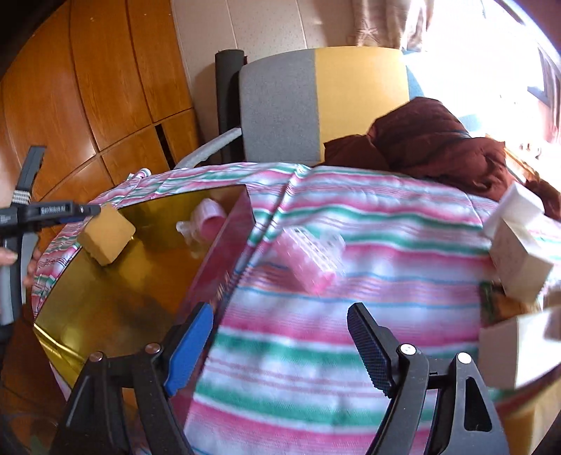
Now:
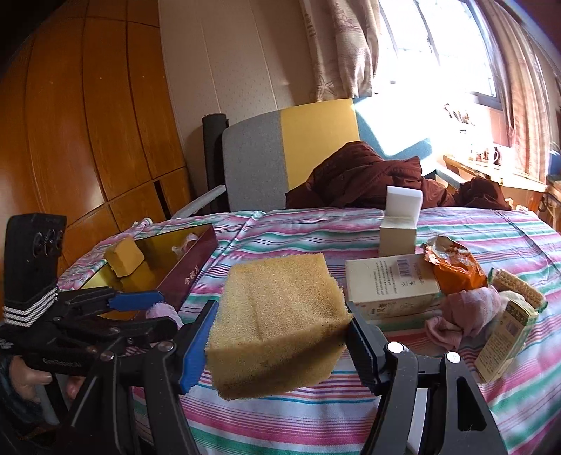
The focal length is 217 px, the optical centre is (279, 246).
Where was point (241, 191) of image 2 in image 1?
[261, 136]
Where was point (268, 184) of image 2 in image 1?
[294, 130]
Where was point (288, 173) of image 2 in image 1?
[321, 119]
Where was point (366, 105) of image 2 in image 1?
[417, 61]
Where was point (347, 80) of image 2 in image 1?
[396, 30]
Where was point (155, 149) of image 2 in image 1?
[158, 90]
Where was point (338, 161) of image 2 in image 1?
[413, 117]
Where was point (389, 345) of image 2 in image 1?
on the gripper
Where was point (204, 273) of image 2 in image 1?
[240, 282]
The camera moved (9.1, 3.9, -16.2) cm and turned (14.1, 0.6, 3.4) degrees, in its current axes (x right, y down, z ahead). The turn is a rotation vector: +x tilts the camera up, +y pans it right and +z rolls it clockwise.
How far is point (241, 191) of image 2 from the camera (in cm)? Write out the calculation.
Match in image 1: (261, 136)
Lens distortion: too large to triangulate
Estimated depth ~ 116.5 cm
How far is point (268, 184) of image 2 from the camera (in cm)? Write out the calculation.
Match in image 1: (294, 130)
Lens distortion: too large to triangulate
Estimated depth ~ 109.8 cm
